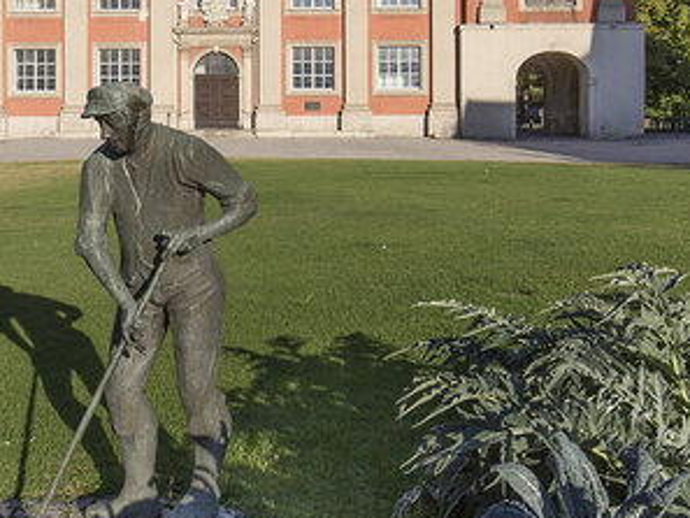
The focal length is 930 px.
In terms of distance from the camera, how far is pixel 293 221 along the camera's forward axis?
573 inches

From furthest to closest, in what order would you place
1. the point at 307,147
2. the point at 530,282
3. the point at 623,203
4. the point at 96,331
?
1. the point at 307,147
2. the point at 623,203
3. the point at 530,282
4. the point at 96,331

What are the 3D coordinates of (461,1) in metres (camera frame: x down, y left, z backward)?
(-10.98, -4.81, -38.79)

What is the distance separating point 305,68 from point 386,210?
944 inches

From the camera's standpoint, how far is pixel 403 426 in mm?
5689

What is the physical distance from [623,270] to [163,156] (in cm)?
256

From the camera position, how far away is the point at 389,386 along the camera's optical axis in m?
6.43

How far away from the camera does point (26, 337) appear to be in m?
7.87

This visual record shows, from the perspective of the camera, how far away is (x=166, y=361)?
7.63 m

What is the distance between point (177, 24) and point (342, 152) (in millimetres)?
11547

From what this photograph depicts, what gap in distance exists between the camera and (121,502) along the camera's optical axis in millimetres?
4535

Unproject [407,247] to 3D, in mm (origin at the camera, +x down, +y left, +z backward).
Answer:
(-199, -768, -12185)

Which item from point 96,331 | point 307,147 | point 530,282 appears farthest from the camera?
point 307,147

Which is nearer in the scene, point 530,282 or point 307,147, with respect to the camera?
point 530,282

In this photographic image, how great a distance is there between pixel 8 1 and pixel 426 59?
17.7m

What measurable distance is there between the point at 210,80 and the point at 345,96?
5766 millimetres

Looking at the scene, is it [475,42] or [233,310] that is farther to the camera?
[475,42]

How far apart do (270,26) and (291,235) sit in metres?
26.6

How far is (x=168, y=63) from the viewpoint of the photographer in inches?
1487

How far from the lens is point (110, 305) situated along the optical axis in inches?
360

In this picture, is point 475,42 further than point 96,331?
Yes

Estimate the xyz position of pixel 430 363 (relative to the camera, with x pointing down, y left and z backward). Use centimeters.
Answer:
(60, -50, -582)

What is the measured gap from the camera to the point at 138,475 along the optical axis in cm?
456
